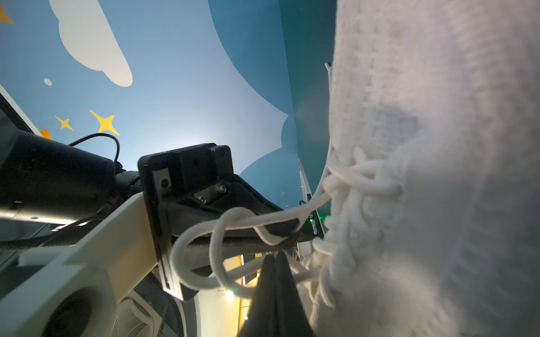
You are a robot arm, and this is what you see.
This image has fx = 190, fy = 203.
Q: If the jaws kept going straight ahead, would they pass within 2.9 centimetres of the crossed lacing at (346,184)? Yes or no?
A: no
